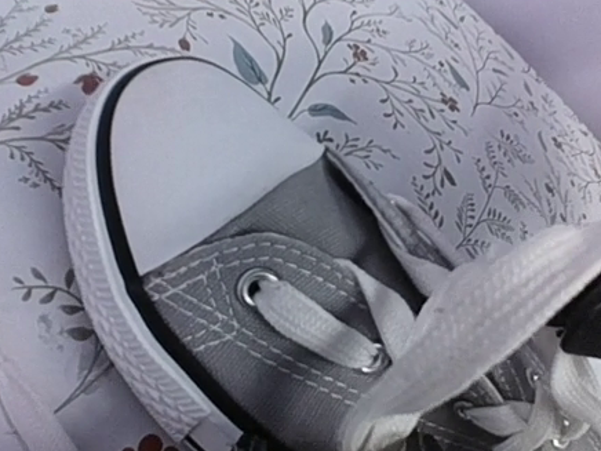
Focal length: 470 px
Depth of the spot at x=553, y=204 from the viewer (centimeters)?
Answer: About 31 cm.
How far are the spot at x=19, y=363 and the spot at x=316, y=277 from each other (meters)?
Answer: About 0.08 m.
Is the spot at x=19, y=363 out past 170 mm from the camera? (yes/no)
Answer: No.
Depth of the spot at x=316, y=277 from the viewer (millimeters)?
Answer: About 107 mm.
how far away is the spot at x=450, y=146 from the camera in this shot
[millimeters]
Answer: About 265 mm.
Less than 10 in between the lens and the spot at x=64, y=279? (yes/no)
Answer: Yes.
